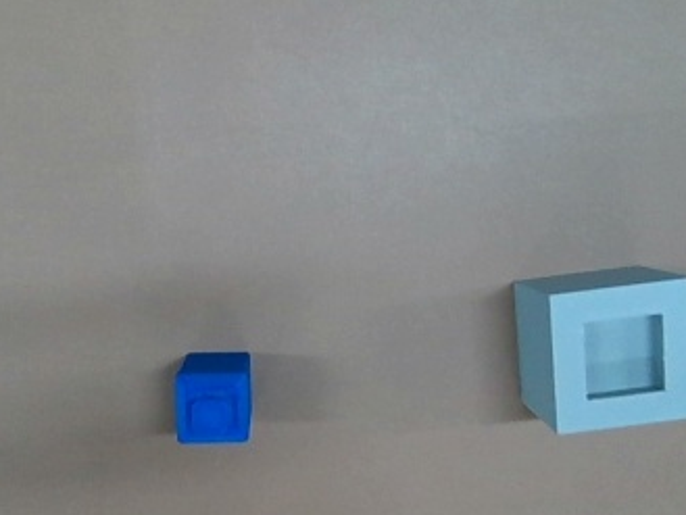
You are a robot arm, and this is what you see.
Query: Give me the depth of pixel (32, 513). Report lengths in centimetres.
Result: 56.8 centimetres
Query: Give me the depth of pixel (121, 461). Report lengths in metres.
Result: 0.571 metres
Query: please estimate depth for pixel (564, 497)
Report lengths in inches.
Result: 23.5 inches
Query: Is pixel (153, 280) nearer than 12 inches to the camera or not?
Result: no
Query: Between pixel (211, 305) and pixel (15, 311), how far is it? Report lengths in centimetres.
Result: 13.9 centimetres
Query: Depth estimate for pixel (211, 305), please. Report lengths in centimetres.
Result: 56.8 centimetres
